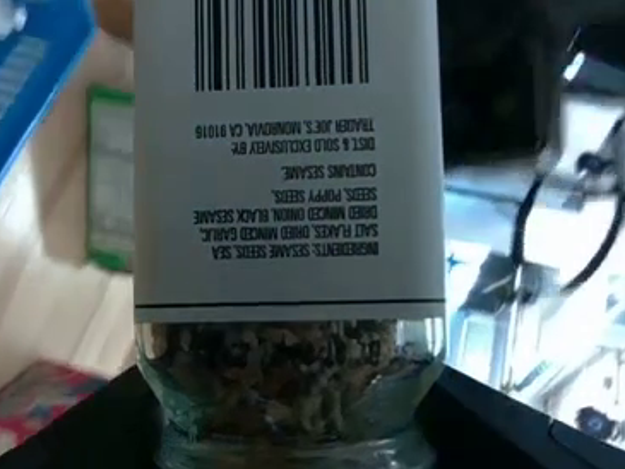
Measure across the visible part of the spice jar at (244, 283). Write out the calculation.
True size ≈ 3.9 cm
Edges: (136, 283), (444, 283)
Size in pixels = 444 - 136 = 308 px
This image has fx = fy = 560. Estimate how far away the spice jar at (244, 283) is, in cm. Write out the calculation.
Distance = focal length × true size / size in pixels = 560 × 3.9 / 308 = 7.1 cm
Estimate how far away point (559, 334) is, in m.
3.242
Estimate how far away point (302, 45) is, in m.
0.069
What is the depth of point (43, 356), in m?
0.368
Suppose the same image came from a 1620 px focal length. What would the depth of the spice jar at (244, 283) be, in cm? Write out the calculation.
Distance = focal length × true size / size in pixels = 1620 × 3.9 / 308 = 20.5 cm
